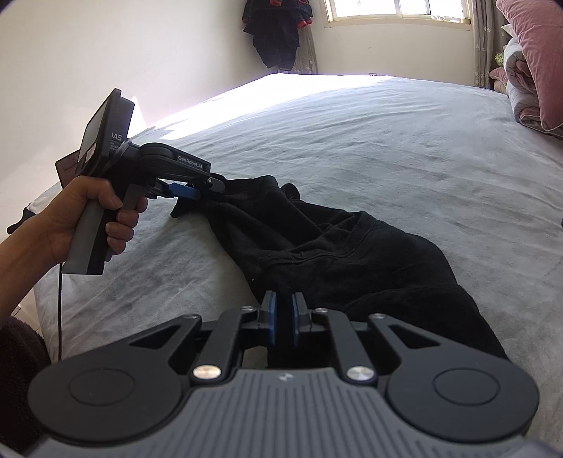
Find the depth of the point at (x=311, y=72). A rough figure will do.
about 2325 millimetres

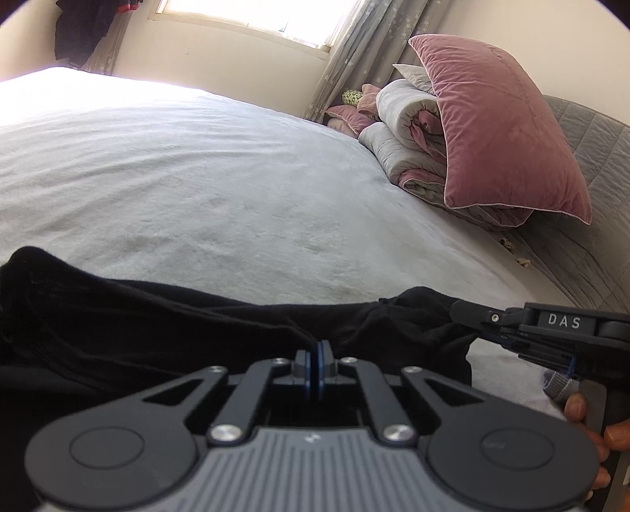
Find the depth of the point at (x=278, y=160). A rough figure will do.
about 467 millimetres

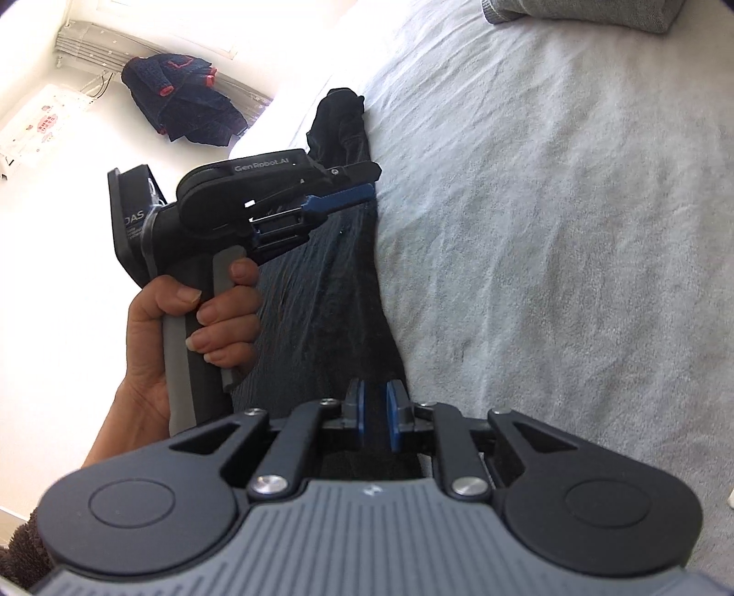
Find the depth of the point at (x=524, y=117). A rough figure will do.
about 173 millimetres

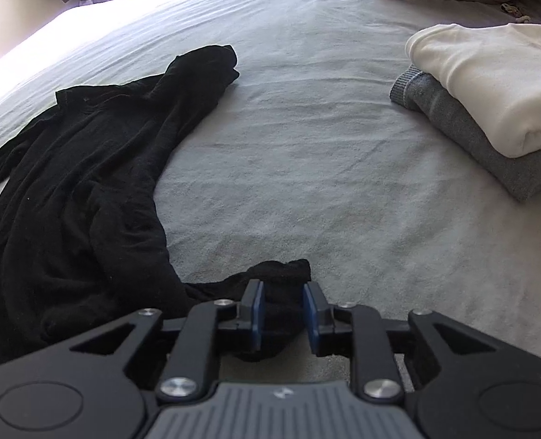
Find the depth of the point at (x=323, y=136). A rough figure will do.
about 321 millimetres

